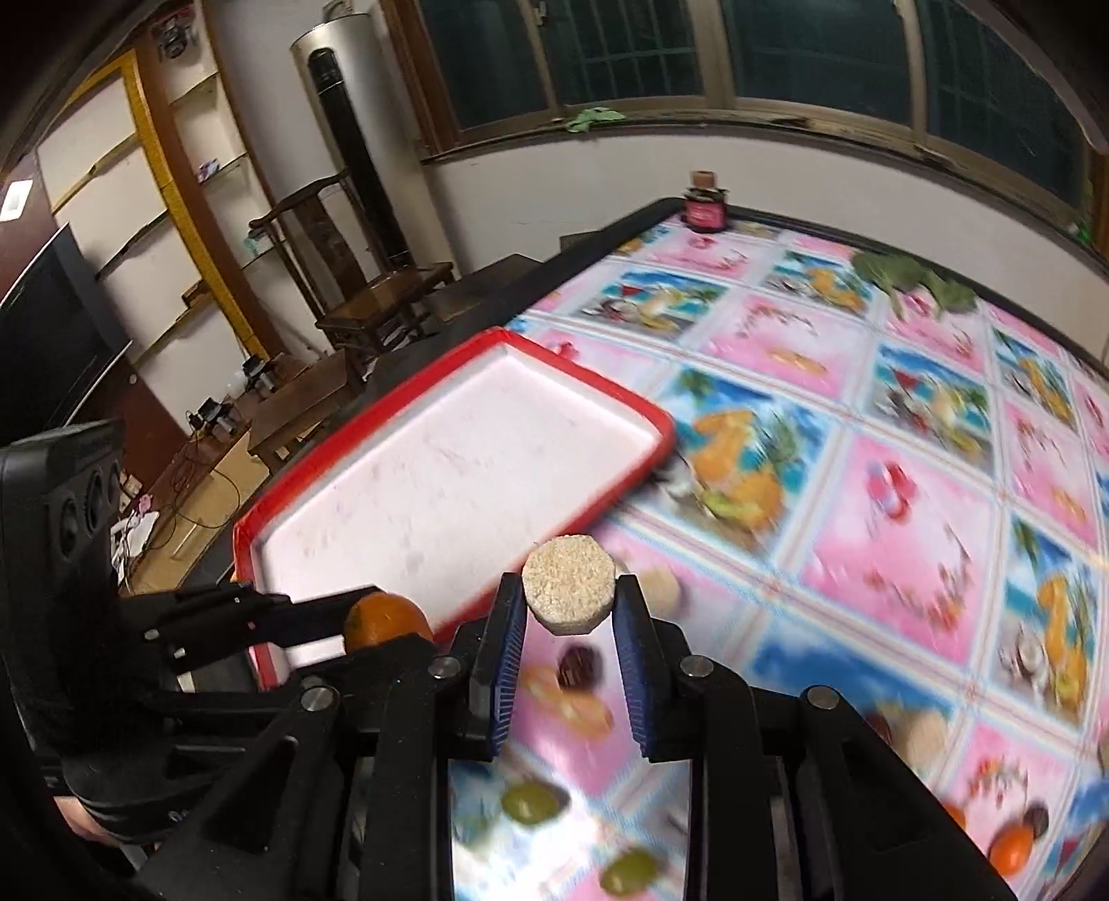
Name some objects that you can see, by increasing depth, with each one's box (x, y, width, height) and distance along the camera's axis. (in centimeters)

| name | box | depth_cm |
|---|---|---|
| orange fruit | [343, 592, 90, 61] | 14.1 |
| green olive | [501, 780, 68, 46] | 14.4 |
| white tray red rim | [233, 328, 443, 360] | 30.3 |
| dark glass jar | [683, 170, 45, 64] | 47.5 |
| wooden chair | [250, 170, 163, 152] | 126.9 |

